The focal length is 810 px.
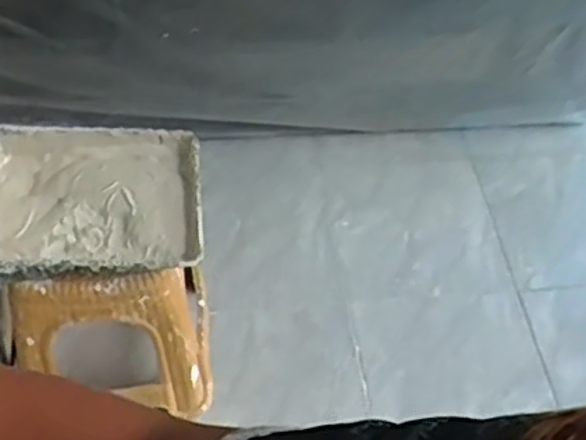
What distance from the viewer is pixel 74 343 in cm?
175.8

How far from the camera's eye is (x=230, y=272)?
1745 millimetres

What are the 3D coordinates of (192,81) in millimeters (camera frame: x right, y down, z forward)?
(-216, -298, 1731)

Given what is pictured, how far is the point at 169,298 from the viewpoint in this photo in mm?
1314

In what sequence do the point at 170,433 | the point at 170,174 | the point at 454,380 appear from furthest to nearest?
the point at 454,380 → the point at 170,174 → the point at 170,433

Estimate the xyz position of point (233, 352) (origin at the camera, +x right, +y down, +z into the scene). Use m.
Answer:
(-0.124, 0.275, 1.663)

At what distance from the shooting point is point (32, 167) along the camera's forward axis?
1.36 m

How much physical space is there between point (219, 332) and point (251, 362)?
0.10 m

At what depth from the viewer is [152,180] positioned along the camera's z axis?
1.33 m

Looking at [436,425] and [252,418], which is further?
[252,418]

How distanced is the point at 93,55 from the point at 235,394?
73.4 centimetres

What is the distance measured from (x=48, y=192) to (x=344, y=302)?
26.35 inches

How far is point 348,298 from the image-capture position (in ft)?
5.63

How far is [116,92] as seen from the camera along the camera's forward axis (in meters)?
1.69

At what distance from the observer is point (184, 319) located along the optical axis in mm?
1383

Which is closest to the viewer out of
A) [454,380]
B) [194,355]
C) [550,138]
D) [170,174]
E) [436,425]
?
[436,425]

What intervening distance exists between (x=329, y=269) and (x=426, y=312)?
0.745ft

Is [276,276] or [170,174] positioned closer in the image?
[170,174]

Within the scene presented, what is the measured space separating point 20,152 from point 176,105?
0.47 meters

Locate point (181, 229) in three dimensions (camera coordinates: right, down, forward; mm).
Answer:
(-176, 14, 1271)

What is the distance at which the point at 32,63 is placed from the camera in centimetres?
157.3

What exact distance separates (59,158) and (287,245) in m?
0.60

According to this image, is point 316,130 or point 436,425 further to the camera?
point 316,130
